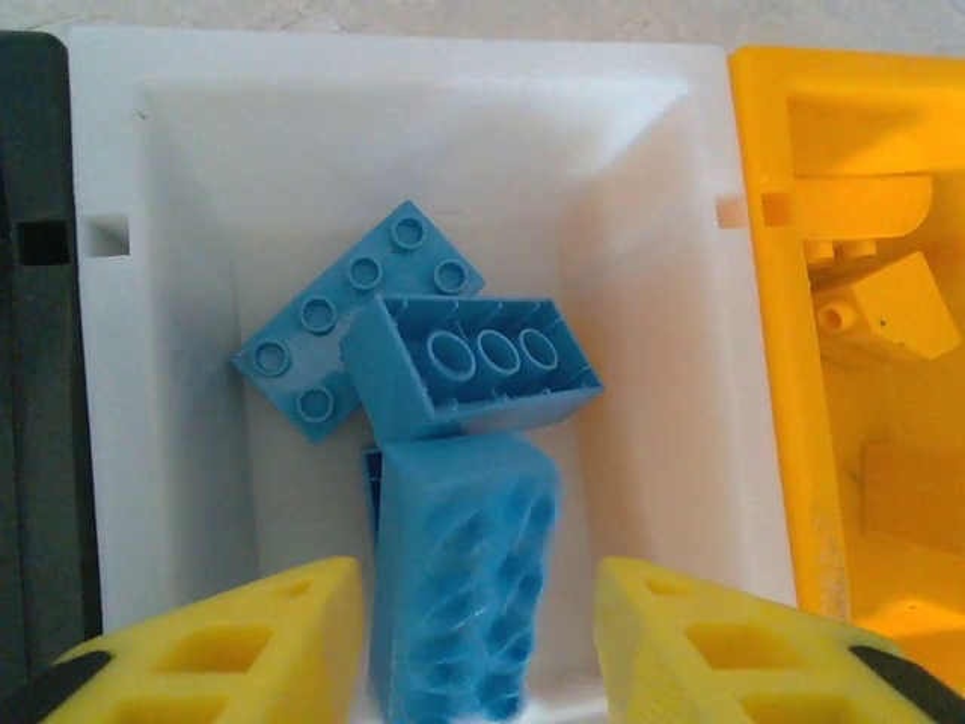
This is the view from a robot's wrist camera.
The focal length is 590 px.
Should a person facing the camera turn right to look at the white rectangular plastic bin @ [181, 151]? yes
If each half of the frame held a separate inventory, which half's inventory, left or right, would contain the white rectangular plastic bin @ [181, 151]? left
